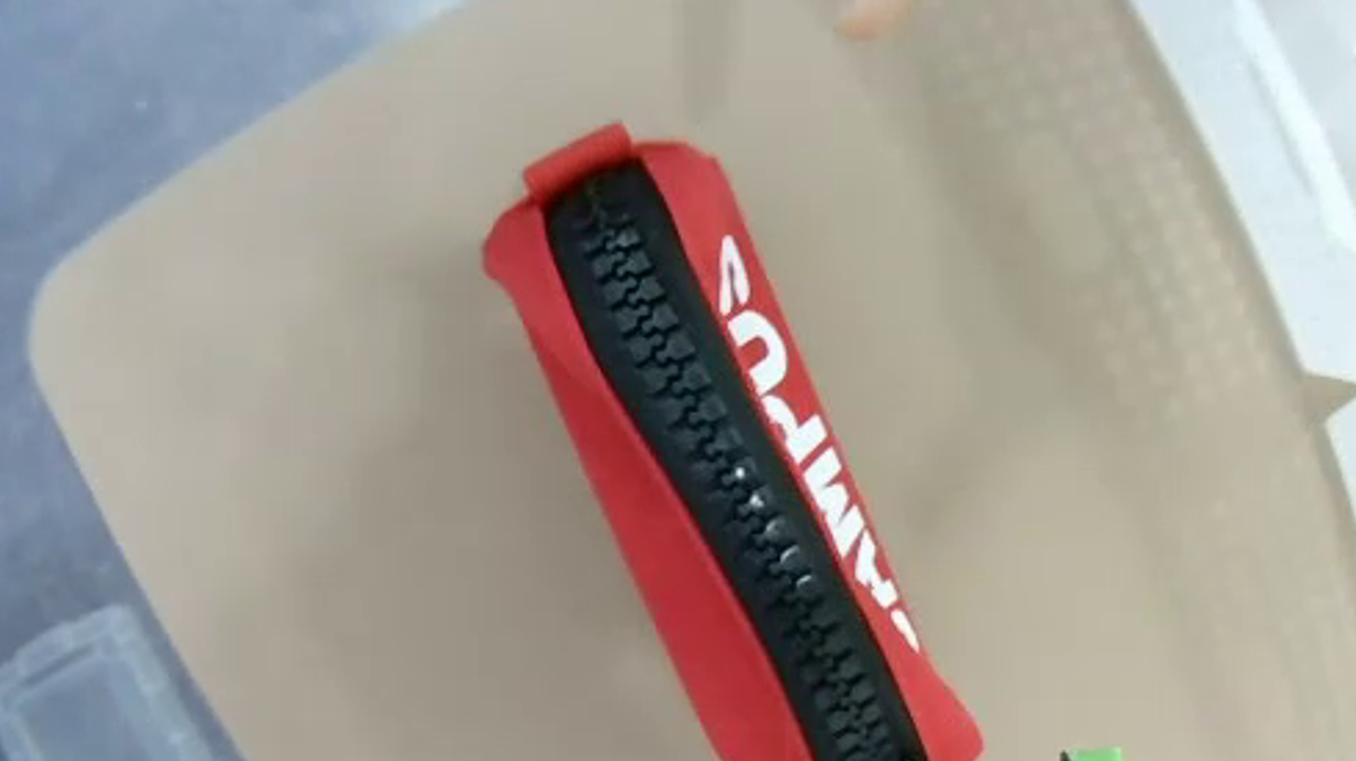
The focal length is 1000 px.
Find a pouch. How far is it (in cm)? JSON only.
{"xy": [729, 482], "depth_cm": 22.6}
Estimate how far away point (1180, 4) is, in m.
0.296
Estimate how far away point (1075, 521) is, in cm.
34.8
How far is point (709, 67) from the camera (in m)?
0.315
